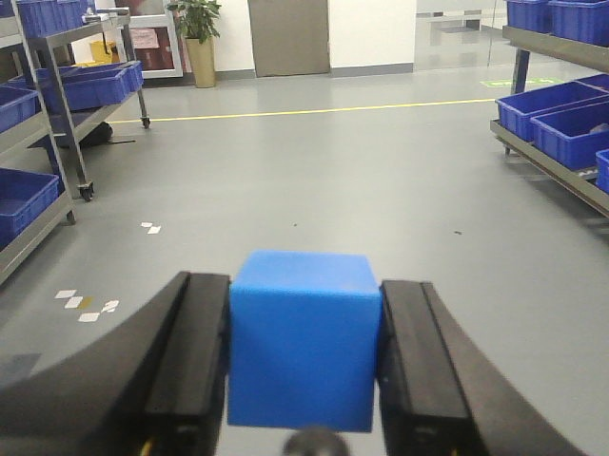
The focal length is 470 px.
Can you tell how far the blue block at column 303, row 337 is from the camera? Close to 0.10 m.
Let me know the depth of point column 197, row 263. Depth: 1.97 m.
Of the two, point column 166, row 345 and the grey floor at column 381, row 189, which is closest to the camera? The closer one is point column 166, row 345.
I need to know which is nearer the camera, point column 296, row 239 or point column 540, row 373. Should be point column 540, row 373.
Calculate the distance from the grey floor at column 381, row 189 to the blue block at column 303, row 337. Somewhere around 2.44 m.
